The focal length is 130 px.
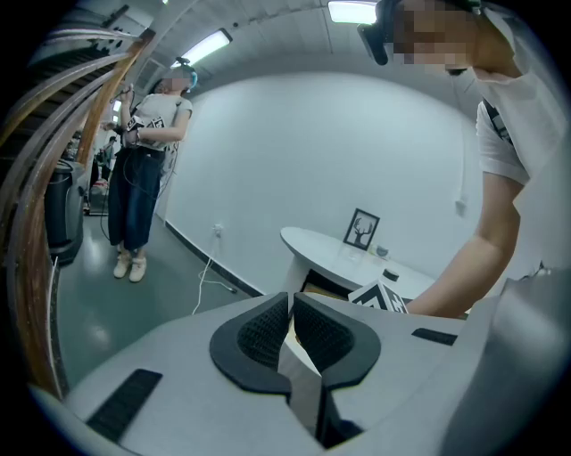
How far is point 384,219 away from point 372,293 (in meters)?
0.758

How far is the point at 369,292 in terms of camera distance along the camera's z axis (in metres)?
0.168

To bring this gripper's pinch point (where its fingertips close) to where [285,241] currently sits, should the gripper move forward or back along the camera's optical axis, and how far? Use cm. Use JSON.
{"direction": "forward", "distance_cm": 25.0}

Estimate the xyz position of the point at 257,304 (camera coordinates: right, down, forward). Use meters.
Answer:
(-0.021, 0.052, 0.082)

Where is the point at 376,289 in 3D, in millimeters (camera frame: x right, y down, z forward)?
(124, 89, 160)

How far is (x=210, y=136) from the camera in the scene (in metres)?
1.231

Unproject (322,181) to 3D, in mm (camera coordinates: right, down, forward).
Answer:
(227, -307, 858)

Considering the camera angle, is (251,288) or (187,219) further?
(187,219)

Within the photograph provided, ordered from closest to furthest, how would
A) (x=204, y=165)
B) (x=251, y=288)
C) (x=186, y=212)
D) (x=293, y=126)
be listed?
(x=293, y=126) < (x=251, y=288) < (x=204, y=165) < (x=186, y=212)

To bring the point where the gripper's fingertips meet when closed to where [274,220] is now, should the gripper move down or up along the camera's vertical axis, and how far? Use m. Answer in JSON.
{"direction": "up", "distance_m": 0.103}

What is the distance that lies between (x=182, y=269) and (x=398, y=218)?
173.7 cm

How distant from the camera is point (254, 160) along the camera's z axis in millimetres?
1030

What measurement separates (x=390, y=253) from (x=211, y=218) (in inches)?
58.37

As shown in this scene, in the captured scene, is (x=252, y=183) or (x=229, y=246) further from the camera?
(x=229, y=246)

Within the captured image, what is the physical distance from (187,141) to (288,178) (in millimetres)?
1662

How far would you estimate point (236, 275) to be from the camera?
111.0 cm

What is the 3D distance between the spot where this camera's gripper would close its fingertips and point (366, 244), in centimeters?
72.1

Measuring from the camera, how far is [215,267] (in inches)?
46.74

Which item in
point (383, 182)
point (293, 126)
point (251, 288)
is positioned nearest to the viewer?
point (383, 182)

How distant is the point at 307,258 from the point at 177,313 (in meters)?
0.956

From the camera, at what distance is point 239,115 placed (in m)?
1.090

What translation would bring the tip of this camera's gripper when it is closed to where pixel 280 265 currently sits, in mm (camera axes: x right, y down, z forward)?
(-66, 234, 863)

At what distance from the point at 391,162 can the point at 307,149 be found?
1.897 ft

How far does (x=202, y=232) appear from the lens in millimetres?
1257

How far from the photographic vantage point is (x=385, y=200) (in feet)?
2.386

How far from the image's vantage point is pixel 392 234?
719 mm

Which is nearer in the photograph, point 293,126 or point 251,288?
point 293,126
